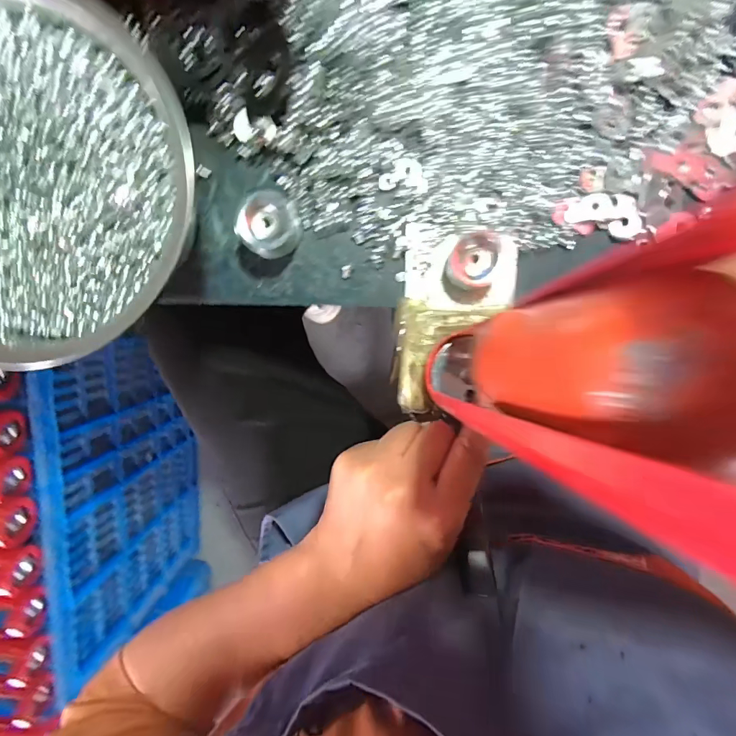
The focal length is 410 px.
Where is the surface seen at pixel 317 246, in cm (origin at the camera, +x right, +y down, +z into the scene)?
(-3.5, -8.4, 27.9)

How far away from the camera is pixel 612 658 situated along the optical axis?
0.157m

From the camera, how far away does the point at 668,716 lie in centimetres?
13.6

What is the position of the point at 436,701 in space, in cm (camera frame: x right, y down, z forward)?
(2.6, 12.6, 15.2)

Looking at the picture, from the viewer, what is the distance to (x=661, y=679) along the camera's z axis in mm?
146

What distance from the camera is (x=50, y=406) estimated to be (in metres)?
0.496

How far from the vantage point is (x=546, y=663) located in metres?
0.162

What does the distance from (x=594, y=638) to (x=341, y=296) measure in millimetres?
229

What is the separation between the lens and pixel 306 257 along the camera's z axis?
28.1 centimetres

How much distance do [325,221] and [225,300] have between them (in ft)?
0.295

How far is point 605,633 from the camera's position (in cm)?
16.8

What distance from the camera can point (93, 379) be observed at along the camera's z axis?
1.896ft

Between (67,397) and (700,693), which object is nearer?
(700,693)

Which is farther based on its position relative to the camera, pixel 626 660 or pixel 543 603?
pixel 543 603

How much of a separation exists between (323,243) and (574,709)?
269mm

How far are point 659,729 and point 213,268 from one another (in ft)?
1.039

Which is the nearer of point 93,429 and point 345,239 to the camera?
point 345,239

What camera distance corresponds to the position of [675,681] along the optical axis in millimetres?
144

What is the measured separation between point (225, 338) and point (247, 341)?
2.9 cm

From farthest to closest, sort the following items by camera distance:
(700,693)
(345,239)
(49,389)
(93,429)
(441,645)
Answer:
(93,429) → (49,389) → (345,239) → (441,645) → (700,693)

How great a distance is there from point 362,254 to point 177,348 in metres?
0.192

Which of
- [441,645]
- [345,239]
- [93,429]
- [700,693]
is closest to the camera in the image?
[700,693]

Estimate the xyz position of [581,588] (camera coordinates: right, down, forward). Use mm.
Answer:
(106, 110, 202)
